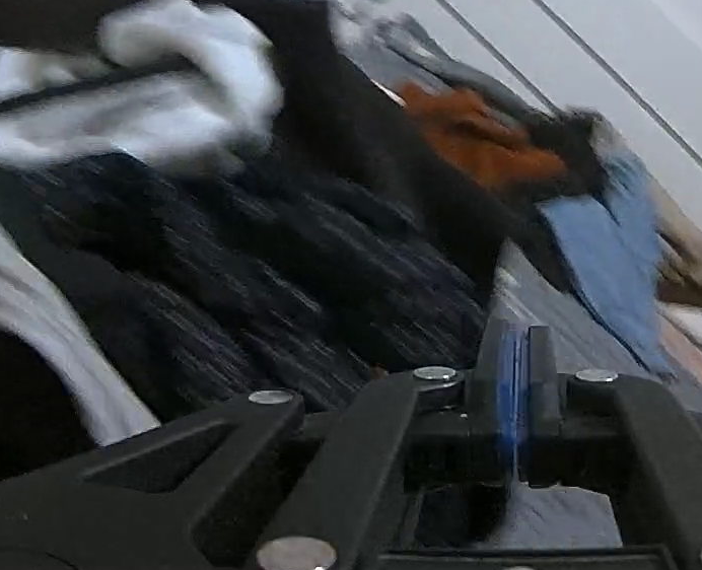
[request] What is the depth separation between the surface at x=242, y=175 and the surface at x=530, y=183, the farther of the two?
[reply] 0.779 meters
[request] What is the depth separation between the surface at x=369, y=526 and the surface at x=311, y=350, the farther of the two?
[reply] 0.289 meters
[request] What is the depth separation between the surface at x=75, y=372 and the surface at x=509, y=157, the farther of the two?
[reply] 0.953 meters
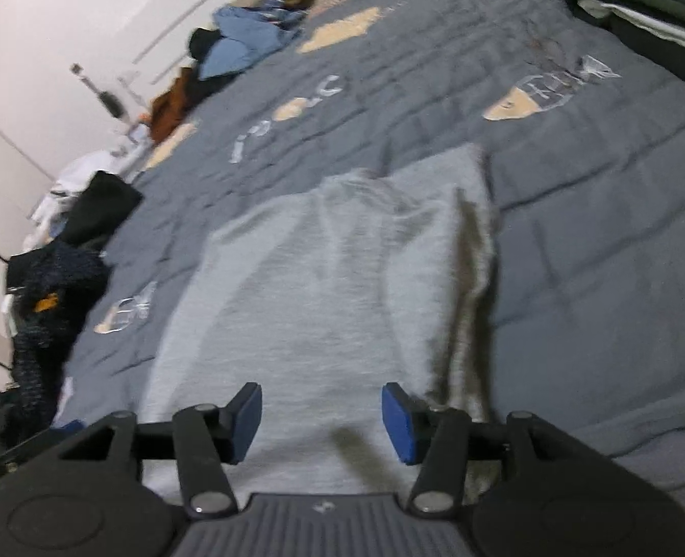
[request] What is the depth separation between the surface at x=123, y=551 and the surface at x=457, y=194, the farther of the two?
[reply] 0.176 meters
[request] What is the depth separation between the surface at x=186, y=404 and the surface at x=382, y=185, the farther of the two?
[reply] 0.033 meters
